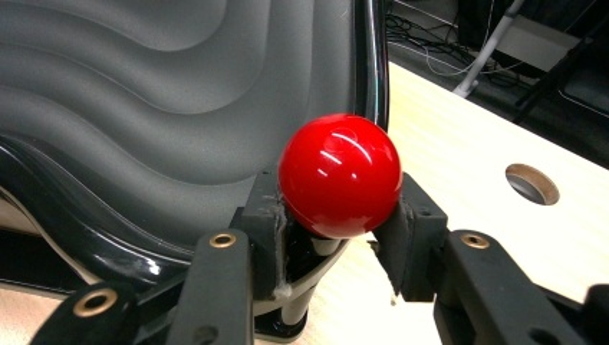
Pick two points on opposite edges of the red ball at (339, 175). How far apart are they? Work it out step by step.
True span ≈ 3.2 cm
Edges: (283, 194), (398, 156)
Apparent span = √((398 - 283)² + (194 - 156)²) = 121 px
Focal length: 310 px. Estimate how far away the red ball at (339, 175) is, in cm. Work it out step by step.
Distance from the camera = focal length × true span / apparent span = 310 × 3.2 / 121 = 8.2 cm
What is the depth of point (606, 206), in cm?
28.7
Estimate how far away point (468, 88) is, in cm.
150.0
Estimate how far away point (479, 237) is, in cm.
7.1
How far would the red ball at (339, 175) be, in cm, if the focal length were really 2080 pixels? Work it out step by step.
Distance from the camera = focal length × true span / apparent span = 2080 × 3.2 / 121 = 55.0 cm
